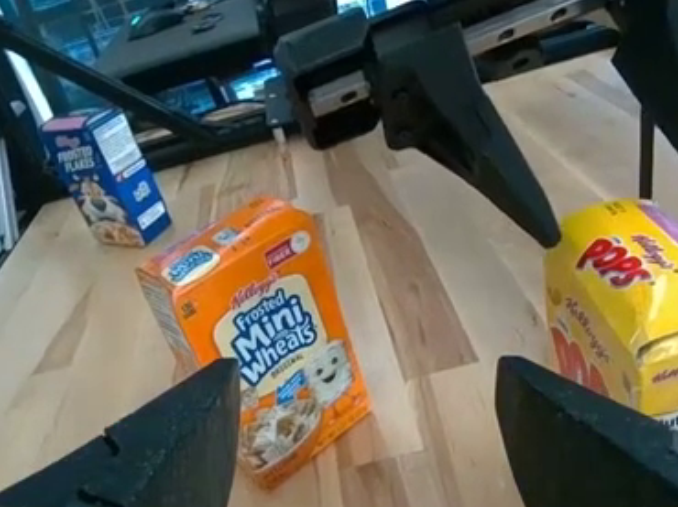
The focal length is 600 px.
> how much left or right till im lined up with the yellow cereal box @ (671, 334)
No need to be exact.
Right by 8 centimetres.
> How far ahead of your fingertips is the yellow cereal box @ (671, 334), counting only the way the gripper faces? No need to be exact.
4 centimetres.
